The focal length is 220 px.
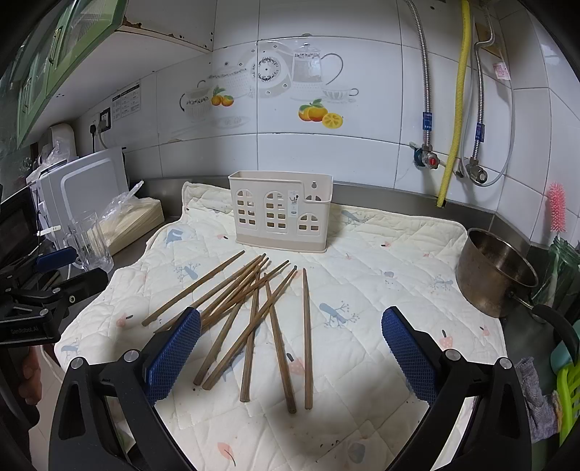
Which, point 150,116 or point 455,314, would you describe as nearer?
point 455,314

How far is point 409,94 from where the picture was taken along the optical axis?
34.8 centimetres

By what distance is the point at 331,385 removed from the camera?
204 millimetres

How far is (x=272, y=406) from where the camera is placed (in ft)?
0.60

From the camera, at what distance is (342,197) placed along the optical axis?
484mm

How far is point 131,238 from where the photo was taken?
47.1 centimetres

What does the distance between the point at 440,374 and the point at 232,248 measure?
428mm

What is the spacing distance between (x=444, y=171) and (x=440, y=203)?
78 mm

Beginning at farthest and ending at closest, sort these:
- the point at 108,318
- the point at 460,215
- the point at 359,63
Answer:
the point at 460,215, the point at 359,63, the point at 108,318

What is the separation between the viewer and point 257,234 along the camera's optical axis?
0.44 metres

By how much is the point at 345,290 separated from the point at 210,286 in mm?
218

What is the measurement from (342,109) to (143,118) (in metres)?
0.59

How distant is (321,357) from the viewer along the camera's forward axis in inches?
9.38

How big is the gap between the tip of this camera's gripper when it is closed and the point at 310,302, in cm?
19.8

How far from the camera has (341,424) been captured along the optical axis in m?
0.16

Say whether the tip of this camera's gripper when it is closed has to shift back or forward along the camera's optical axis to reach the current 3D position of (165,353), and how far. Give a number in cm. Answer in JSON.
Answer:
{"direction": "back", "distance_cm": 6.1}

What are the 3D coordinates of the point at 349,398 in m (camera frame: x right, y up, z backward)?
(0.063, -0.159, -0.188)

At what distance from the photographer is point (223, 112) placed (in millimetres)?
463

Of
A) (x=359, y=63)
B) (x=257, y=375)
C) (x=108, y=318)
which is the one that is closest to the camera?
(x=257, y=375)

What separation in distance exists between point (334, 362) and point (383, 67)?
552mm

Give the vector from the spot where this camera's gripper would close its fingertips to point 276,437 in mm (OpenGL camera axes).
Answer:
(-14, -144, -24)

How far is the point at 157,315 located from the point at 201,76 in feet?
1.83

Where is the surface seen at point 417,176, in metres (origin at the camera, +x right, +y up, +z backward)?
(0.295, 0.162, -0.438)

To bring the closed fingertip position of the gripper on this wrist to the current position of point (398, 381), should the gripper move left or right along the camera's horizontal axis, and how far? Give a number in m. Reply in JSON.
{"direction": "right", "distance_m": 0.123}

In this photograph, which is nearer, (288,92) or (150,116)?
(288,92)

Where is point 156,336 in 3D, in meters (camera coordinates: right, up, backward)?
(-0.056, -0.037, -0.075)
